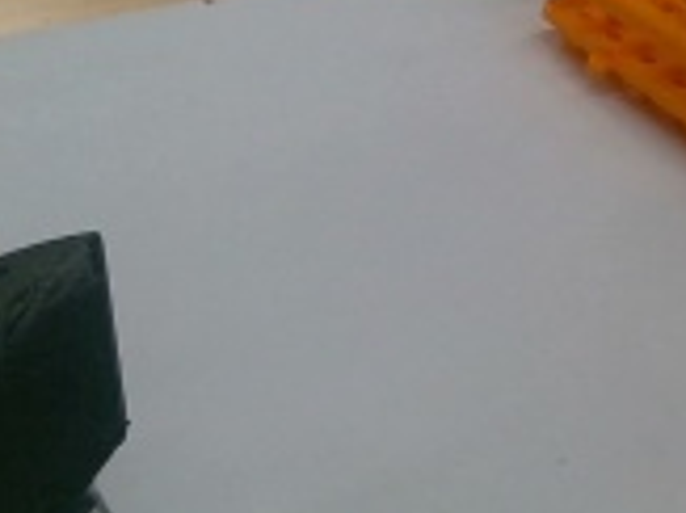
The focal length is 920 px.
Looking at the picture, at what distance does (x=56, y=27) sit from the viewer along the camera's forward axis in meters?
0.416

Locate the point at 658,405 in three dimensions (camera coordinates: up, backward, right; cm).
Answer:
(-5.1, -30.2, 10.8)

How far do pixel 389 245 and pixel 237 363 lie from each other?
0.257 ft

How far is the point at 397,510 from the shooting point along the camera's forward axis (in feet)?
0.864

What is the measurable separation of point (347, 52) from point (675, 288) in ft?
0.626

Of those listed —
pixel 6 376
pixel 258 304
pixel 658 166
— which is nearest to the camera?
pixel 6 376

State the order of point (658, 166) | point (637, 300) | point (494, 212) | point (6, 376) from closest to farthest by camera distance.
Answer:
point (6, 376), point (637, 300), point (494, 212), point (658, 166)

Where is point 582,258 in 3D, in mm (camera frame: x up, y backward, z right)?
(-1, -351, 95)

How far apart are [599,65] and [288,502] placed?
275mm

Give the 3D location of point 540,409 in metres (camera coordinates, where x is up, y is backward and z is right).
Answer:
(-0.051, -0.295, 0.065)

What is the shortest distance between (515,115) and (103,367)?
35.3 cm

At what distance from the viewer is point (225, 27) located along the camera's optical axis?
437mm

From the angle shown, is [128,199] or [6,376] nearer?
[6,376]

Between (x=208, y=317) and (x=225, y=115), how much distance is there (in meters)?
0.112

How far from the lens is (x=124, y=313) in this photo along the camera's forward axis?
0.997ft

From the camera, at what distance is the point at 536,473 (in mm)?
277

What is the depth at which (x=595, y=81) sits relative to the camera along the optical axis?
1.478 feet

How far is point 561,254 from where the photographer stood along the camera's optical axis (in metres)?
0.353

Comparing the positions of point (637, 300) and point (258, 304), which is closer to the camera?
point (258, 304)

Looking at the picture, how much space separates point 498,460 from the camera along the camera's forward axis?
27.9cm

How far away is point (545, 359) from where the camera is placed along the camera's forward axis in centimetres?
31.2

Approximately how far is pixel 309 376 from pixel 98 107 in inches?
6.11

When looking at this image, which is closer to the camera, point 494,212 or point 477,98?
point 494,212
